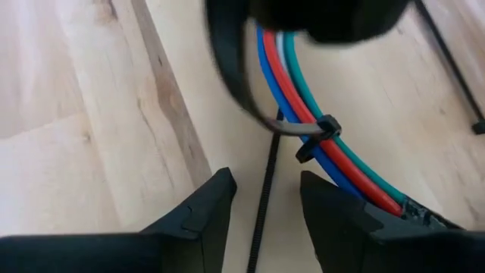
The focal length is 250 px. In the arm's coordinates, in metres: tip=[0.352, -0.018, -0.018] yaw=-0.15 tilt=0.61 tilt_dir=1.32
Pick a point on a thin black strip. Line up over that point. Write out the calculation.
Thin black strip: at (264, 205)
Spot straight below the gripper: (267, 181)
Offset right in the image ≈ -0.002 m
Offset up in the image ≈ -0.010 m
Image right, in the arm's axes = (cos(yaw), sin(yaw)) = (cos(-0.15), sin(-0.15)) = (0.989, -0.149)
Image up, in the arm's axes = (-sin(yaw), cos(yaw)) = (0.149, 0.989)
Move = offset right × image right + offset up × image up = -0.002 × (0.989, -0.149) + (-0.010) × (0.149, 0.989) = (-0.003, -0.010) m
Target = tip + move = (0.352, -0.018) + (-0.003, -0.010) = (0.349, -0.028) m
Length of the move = √((-0.003)² + (-0.010)²) = 0.010 m
Already lined up (within 0.02 m)? 0.010 < 0.02, so yes
